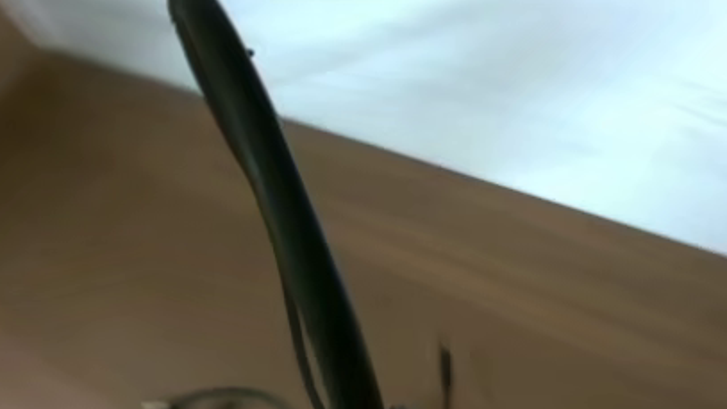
Compute the norm of the vector from the spot at (x=690, y=8) to the spot at (x=672, y=136).
A. 25.7 cm
B. 12.8 cm
B. 12.8 cm
Looking from the camera, how much further away is the spot at (x=672, y=136) than the spot at (x=690, y=8)?
A. 4.9 cm
B. 17.8 cm
C. 9.4 cm
C. 9.4 cm
Tell me how far it is between the spot at (x=18, y=93) and the spot at (x=270, y=49).
A. 295.5 cm
B. 57.5 cm
C. 171.2 cm
D. 99.3 cm
B. 57.5 cm
How far apart are the spot at (x=347, y=395) and the spot at (x=58, y=45) in real space, point to point?
A. 119.7 cm
B. 180.1 cm
A. 119.7 cm
Range to the spot at (x=18, y=93)?
A. 224.0 cm
B. 1059.6 cm
C. 103.0 cm
D. 487.2 cm
C. 103.0 cm
Verify: the spot at (x=109, y=102) has smaller depth from the camera than the spot at (x=270, y=49).
A. No
B. Yes
A. No
